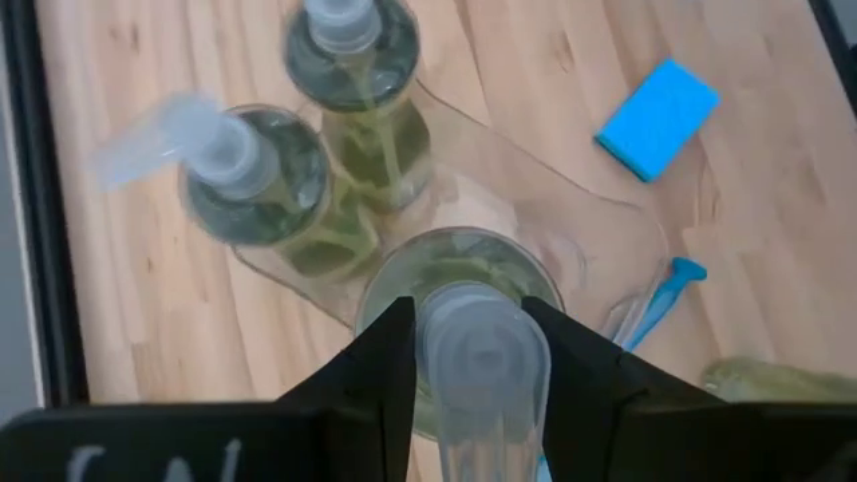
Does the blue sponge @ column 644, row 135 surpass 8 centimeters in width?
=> No.
